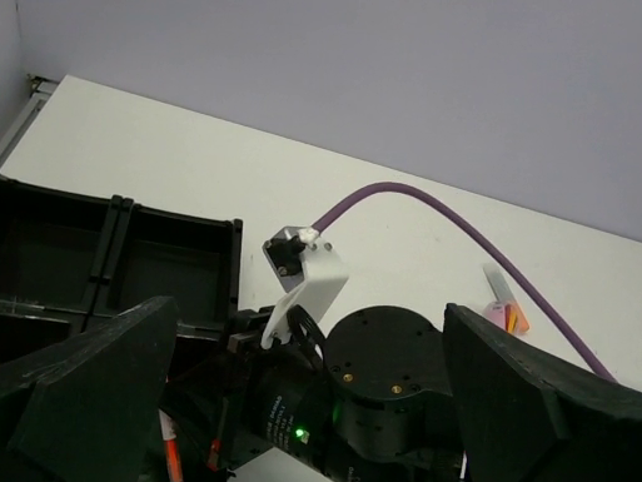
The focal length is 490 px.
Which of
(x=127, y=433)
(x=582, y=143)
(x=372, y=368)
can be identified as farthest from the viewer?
(x=582, y=143)

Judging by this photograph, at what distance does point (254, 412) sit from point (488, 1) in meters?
0.587

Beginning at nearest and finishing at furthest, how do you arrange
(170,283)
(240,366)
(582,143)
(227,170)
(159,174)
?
(240,366) < (170,283) < (159,174) < (227,170) < (582,143)

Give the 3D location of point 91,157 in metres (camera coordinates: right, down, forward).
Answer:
(-0.285, -0.104, 0.616)

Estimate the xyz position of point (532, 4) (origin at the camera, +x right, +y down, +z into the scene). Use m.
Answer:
(0.272, -0.304, 0.633)

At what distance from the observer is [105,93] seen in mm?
707

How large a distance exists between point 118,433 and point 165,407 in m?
0.258

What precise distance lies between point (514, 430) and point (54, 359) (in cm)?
8.9

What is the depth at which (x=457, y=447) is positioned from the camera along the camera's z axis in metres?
0.226

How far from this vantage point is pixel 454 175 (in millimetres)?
843

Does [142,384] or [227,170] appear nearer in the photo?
[142,384]

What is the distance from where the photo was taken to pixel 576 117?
756 mm

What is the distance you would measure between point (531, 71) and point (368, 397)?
64.4cm

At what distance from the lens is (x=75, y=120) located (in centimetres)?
65.0

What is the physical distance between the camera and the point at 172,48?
0.680 m

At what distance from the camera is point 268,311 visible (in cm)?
32.9

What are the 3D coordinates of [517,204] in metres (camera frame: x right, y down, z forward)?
(0.358, -0.066, 0.890)

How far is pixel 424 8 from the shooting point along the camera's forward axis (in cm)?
63.8

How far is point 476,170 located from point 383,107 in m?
0.209

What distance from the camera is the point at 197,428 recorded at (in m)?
0.329

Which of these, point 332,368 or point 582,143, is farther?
point 582,143

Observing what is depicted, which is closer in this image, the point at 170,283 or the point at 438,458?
the point at 438,458

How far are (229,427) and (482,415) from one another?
0.225m
